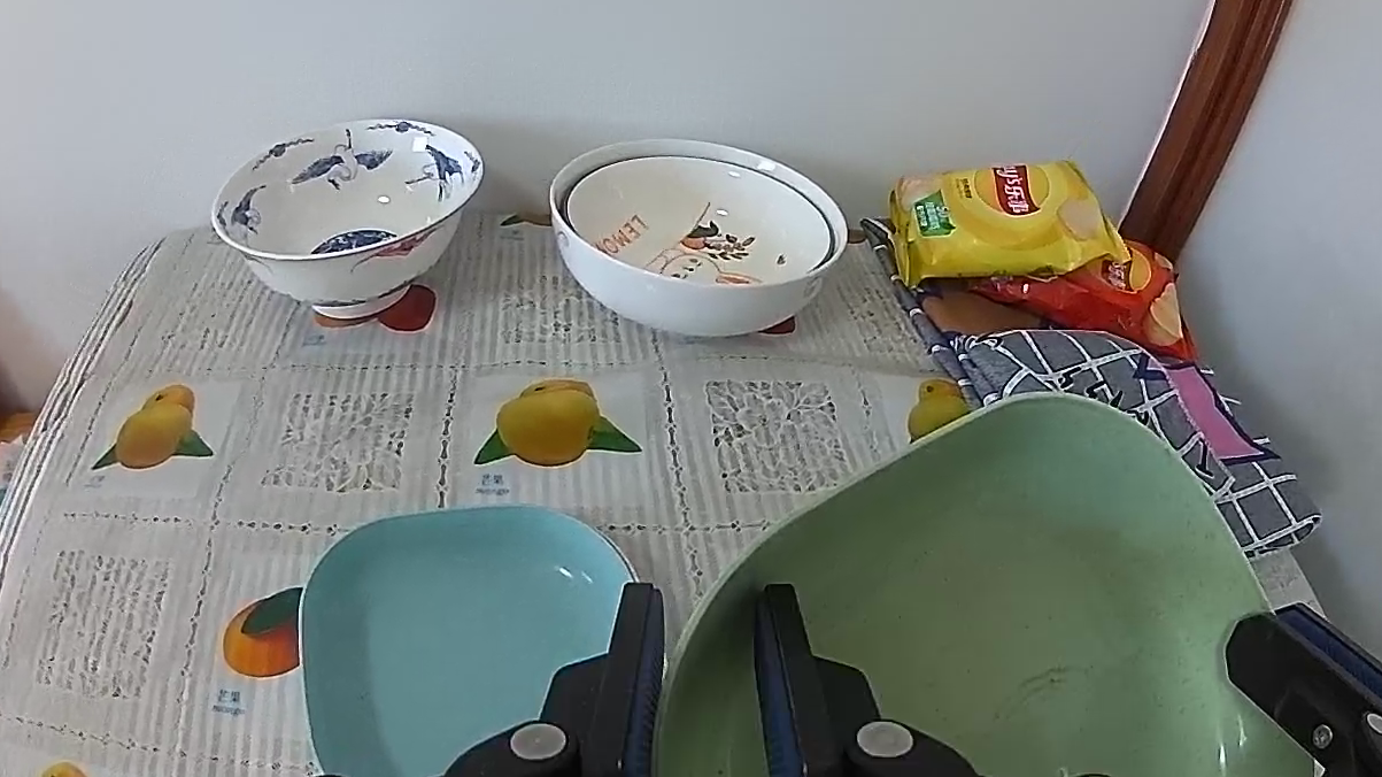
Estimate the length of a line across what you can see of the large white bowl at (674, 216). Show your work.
True span ≈ 18.4 cm
Edges: (565, 204), (832, 235)
Apparent span = √((832 − 565)² + (235 − 204)²) = 269 px
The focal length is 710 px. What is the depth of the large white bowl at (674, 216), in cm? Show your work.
Depth = focal length × true span / apparent span = 710 × 18.4 / 269 = 48.6 cm
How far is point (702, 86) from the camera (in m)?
0.504
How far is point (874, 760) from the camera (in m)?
0.075
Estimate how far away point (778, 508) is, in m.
0.372
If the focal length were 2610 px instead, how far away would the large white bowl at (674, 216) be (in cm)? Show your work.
Depth = focal length × true span / apparent span = 2610 × 18.4 / 269 = 178.5 cm
